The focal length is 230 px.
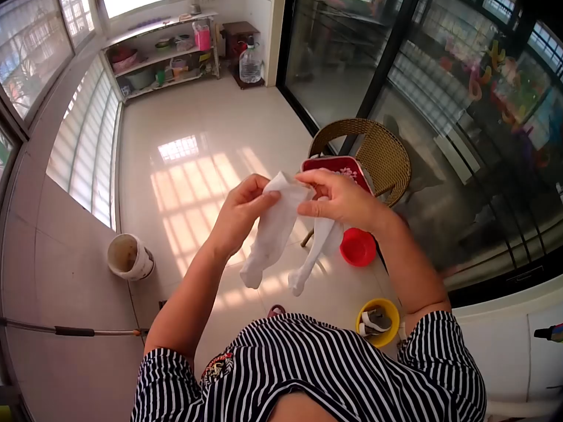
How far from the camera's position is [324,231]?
354 mm

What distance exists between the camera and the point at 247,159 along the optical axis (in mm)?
1690

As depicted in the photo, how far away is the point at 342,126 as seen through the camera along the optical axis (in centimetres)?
116.1

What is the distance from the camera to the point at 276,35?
1550mm

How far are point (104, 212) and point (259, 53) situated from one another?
1950 millimetres

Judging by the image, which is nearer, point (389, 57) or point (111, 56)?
point (389, 57)

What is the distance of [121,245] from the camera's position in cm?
116.0

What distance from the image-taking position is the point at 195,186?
1574 mm

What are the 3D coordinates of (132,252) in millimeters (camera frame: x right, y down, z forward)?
(-1005, 282, 1280)

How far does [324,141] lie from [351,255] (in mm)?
729

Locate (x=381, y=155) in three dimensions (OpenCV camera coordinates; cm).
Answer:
(54.0, -30.1, 111.5)

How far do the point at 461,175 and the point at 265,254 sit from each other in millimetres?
2275

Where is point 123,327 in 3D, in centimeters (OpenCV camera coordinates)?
(-99.5, 74.2, 103.2)

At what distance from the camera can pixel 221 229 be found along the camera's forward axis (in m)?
0.31

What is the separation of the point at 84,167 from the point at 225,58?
182.2cm

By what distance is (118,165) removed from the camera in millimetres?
1593

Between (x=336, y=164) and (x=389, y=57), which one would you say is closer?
(x=389, y=57)

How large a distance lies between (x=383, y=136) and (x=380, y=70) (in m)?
0.36

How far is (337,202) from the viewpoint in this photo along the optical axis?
0.31 metres

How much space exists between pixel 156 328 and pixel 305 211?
28.9 centimetres
